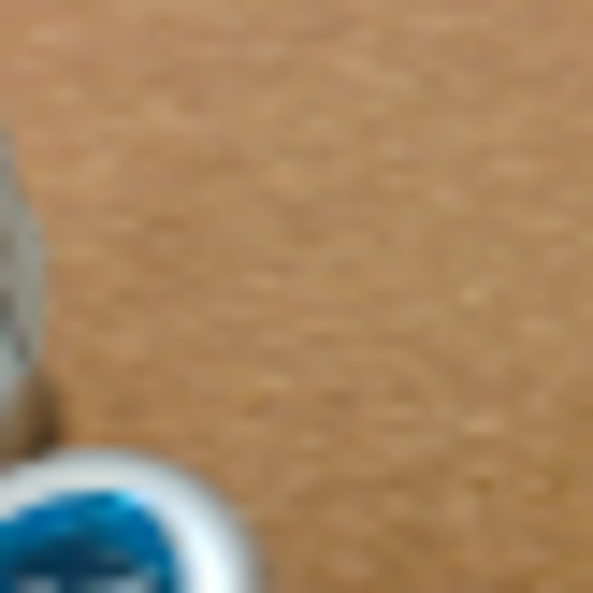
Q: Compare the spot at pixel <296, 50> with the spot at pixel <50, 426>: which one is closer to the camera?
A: The spot at pixel <50, 426> is the nearer one.
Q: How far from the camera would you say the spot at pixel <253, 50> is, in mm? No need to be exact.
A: Somewhere near 401 millimetres.
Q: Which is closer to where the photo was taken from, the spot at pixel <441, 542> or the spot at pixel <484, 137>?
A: The spot at pixel <441, 542> is nearer.
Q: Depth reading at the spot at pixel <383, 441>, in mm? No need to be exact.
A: 326 millimetres.
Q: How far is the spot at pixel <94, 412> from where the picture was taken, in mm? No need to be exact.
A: I'd estimate 341 millimetres.
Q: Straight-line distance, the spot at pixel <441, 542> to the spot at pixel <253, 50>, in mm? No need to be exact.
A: Roughly 152 millimetres.
